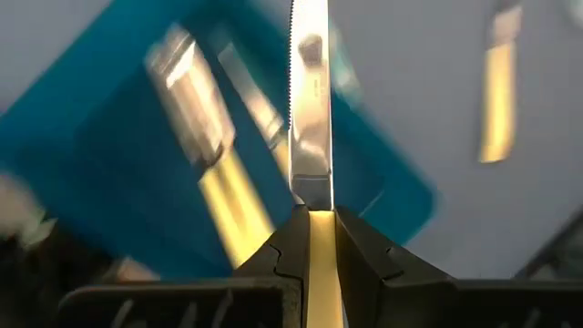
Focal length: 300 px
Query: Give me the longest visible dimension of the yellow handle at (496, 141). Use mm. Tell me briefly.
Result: At full length, the yellow handle at (496, 141) measures close to 114 mm.
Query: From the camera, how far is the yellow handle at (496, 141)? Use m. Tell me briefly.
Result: The depth of the yellow handle at (496, 141) is 0.296 m.
